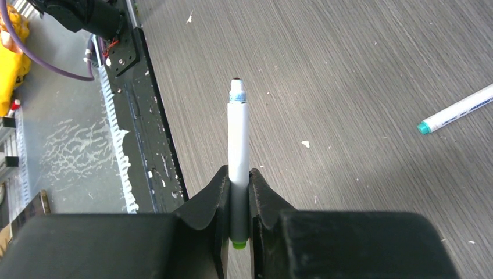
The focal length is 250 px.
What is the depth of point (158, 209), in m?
0.40
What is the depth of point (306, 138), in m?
0.30
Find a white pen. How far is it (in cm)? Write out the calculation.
Pixel: (238, 152)
Edges: (237, 78), (240, 249)
Apparent size = sqrt((240 - 237)**2 + (249 - 78)**2) = 171 px
True size ~ 7.7 cm
Distance = focal length * true size / apparent size = 250 * 7.7 / 171 = 11.3 cm
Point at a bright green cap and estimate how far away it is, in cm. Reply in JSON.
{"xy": [238, 245], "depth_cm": 11.5}
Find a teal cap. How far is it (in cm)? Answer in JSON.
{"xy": [423, 128], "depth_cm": 23.2}
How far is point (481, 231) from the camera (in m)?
0.21
